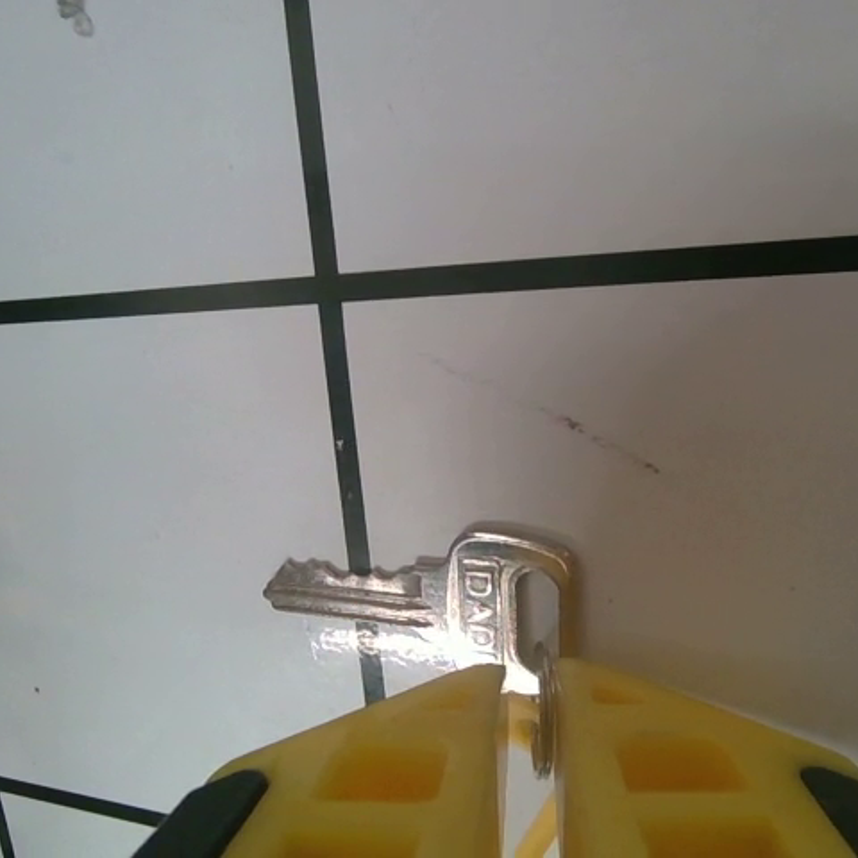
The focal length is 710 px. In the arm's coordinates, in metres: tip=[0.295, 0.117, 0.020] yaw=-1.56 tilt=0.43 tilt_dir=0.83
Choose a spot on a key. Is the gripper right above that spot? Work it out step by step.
Key: at (413, 587)
Where the gripper would land: (552, 659)
Offset right in the image ~ -0.022 m
Offset up in the image ~ 0.008 m
Image right, in the arm's axes = (cos(yaw), sin(yaw)) = (cos(-1.56), sin(-1.56)) = (0.011, -1.000)
Image up, in the arm's axes = (-sin(yaw), cos(yaw)) = (1.000, 0.011)
Move = offset right * image right + offset up * image up = -0.022 * (0.011, -1.000) + 0.008 * (1.000, 0.011) = (0.008, 0.022) m
Target = tip + move = (0.295, 0.117) + (0.008, 0.022) = (0.303, 0.139) m
Length of the move = sqrt(0.008**2 + 0.022**2) = 0.023 m
Lined up (within 0.02 m)? 0.023 >= 0.02, so no
